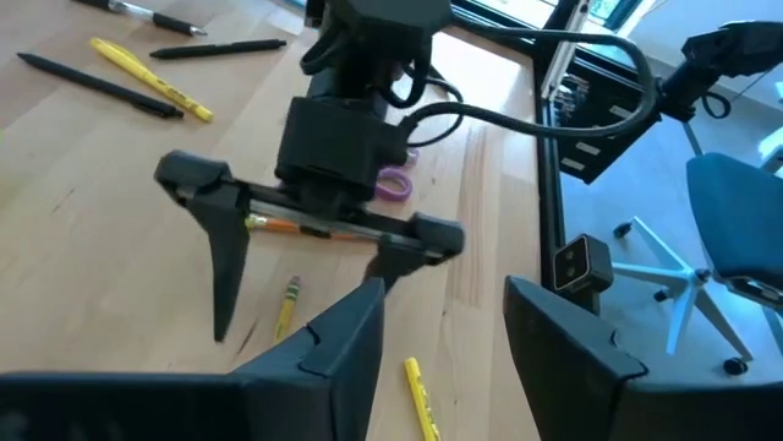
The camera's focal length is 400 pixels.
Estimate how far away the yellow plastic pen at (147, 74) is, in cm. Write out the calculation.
True size ≈ 14.3 cm
Endpoints: (93, 38), (212, 118)
Apparent size = √((212 − 93)² + (118 − 38)²) = 143 px
Depth = focal length × true size ÷ apparent size = 400 × 14.3 ÷ 143 = 40.0 cm
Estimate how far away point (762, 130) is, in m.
3.071
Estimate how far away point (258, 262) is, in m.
0.308
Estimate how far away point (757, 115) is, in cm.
322.2
